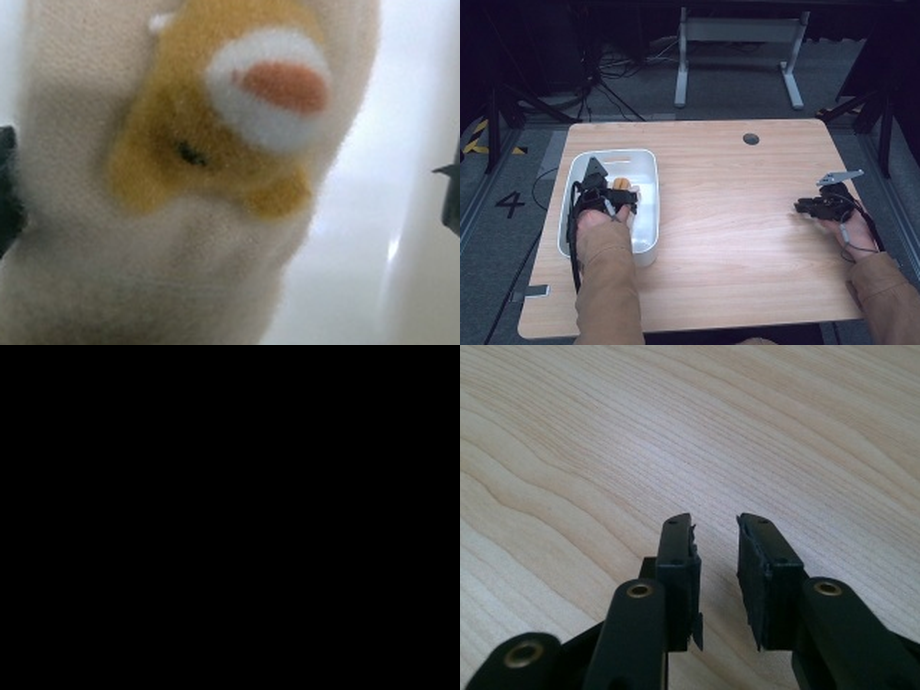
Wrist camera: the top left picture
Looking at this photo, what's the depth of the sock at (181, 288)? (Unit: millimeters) 93 mm
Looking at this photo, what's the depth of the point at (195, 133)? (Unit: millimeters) 67 mm
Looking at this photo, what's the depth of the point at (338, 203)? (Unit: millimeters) 155 mm
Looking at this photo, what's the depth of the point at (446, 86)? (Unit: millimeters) 157 mm
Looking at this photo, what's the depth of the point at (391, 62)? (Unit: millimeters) 146 mm
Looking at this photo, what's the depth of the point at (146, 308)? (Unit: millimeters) 94 mm
